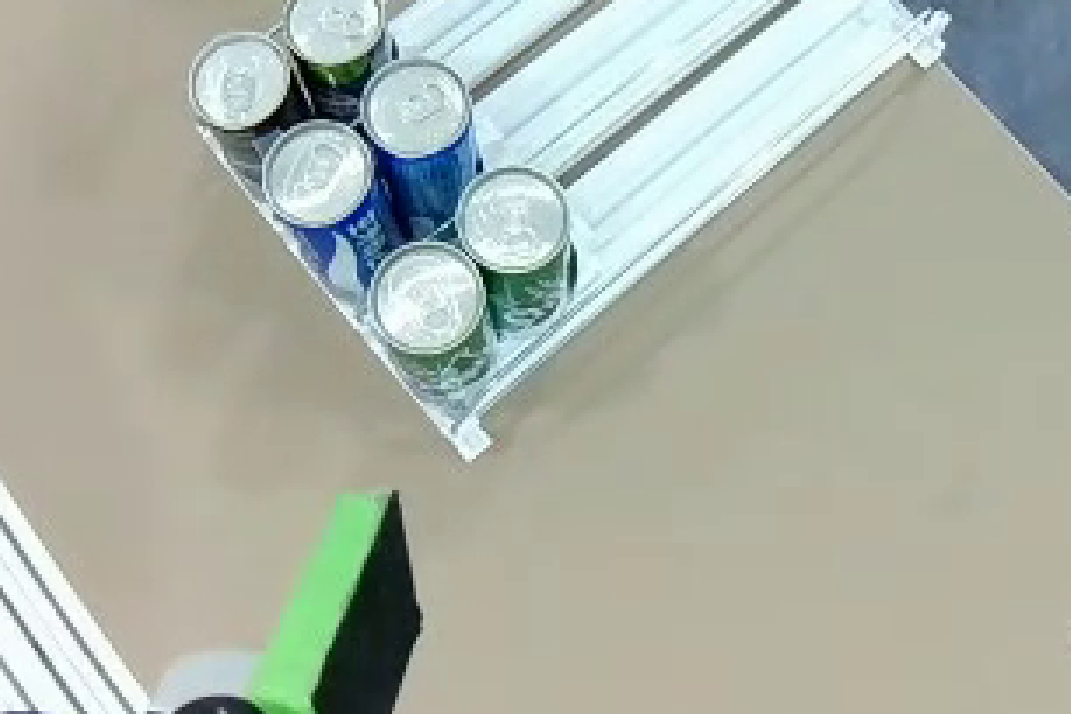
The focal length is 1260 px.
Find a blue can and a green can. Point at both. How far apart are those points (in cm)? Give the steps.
Blue can: pixel (414, 99), depth ≈ 50.7 cm
Green can: pixel (512, 218), depth ≈ 56.0 cm
Offset in the image plane ≈ 6.0 cm
Depth offset = 56.0 − 50.7 = 5.3 cm
Distance = √(offset in the image plane² + depth offset²) = √(6.0² + 5.3²) = 8.0 cm
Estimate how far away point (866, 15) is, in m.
0.77
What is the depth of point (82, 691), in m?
0.70
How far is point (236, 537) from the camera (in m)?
0.63
